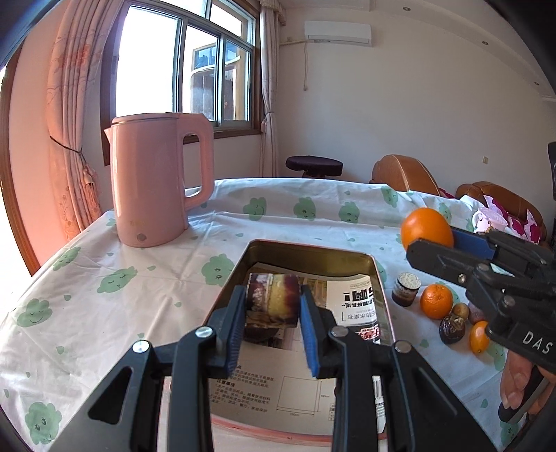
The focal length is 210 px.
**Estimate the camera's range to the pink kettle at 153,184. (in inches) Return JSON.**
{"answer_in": 11.3}

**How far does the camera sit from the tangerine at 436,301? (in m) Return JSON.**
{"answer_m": 0.181}

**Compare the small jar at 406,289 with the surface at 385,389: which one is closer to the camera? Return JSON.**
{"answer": "surface at 385,389"}

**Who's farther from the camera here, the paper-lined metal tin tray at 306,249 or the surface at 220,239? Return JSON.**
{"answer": "surface at 220,239"}

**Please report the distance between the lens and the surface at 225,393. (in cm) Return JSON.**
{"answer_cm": 13.3}

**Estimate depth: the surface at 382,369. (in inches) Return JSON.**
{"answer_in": 2.4}

